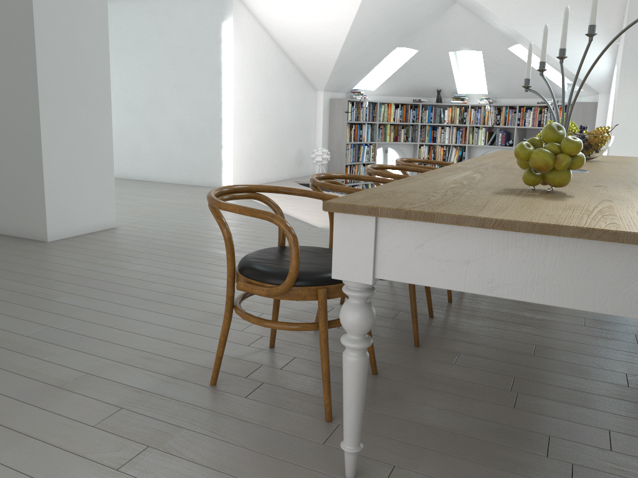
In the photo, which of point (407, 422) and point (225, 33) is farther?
point (225, 33)

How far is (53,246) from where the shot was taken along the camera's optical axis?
162 inches

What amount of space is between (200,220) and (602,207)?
4.35 m

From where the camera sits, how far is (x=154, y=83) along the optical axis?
7.96m

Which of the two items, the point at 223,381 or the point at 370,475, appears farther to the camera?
the point at 223,381

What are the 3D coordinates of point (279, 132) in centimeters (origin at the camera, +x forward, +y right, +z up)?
(868, -62, 141)

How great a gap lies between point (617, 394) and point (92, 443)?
6.18 ft

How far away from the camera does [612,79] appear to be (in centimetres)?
730

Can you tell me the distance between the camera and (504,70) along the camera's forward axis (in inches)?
384

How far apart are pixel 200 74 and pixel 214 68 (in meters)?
0.24

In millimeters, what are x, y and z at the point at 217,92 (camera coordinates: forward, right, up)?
(7537, -1390, 1776)

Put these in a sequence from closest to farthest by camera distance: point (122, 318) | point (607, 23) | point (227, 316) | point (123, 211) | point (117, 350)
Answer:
point (227, 316) < point (117, 350) < point (122, 318) < point (123, 211) < point (607, 23)

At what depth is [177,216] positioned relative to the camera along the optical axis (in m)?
5.47

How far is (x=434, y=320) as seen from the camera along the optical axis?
9.32ft

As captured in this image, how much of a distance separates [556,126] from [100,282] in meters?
2.66

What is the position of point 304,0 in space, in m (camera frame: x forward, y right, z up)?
(7.09, -0.18, 2.86)

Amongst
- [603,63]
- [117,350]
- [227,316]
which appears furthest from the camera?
[603,63]

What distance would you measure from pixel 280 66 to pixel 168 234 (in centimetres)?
462

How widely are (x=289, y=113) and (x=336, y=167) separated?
1613 mm

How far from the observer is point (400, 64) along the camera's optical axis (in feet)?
33.1

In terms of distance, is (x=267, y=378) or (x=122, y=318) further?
(x=122, y=318)

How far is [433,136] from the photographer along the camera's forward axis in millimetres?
11012

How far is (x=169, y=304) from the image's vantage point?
2954 mm
